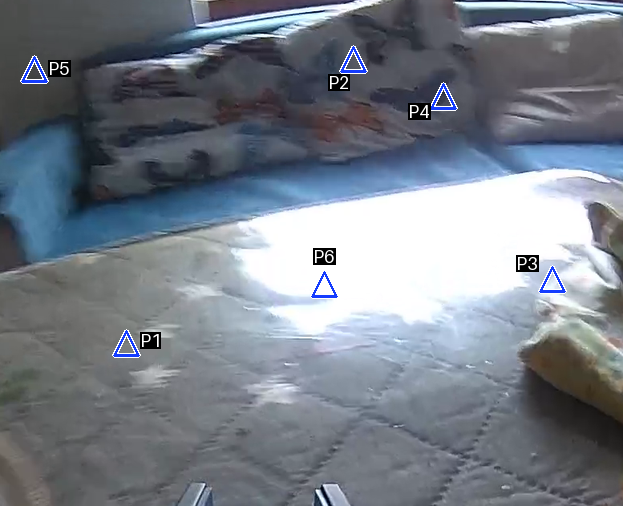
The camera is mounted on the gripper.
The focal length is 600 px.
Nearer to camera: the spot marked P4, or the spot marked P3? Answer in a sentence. The nearer one is the spot marked P3.
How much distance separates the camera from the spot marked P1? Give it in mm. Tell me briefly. Depth: 349 millimeters.
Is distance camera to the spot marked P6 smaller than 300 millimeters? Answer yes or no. No.
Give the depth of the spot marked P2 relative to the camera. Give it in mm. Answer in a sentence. That's 1593 millimeters.
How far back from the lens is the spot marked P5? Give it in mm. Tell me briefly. Depth: 1728 millimeters.
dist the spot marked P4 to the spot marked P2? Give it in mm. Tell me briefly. Close to 266 millimeters.
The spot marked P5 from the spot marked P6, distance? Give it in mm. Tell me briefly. About 1733 millimeters apart.
